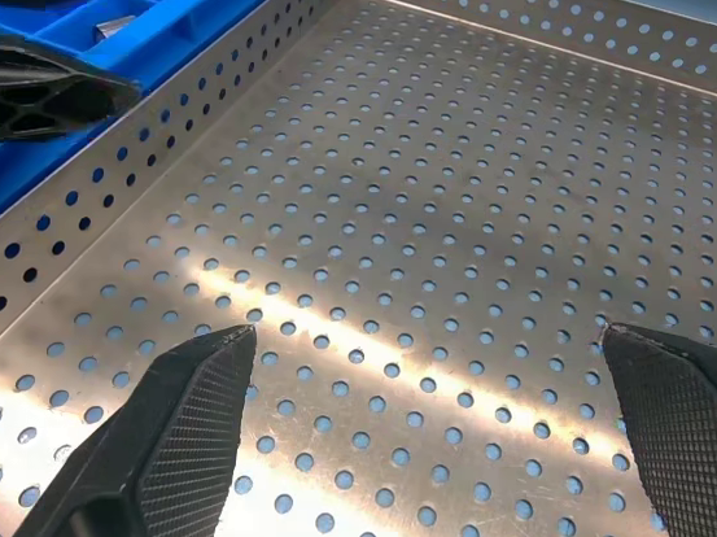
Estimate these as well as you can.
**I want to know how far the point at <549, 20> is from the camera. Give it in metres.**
0.391 metres

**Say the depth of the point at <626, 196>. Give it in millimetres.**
301 millimetres

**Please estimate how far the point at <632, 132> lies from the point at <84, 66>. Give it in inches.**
12.9 inches

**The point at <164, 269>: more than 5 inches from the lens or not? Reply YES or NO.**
YES

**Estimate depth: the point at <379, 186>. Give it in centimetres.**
28.9 centimetres

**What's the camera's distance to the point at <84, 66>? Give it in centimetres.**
15.6 centimetres

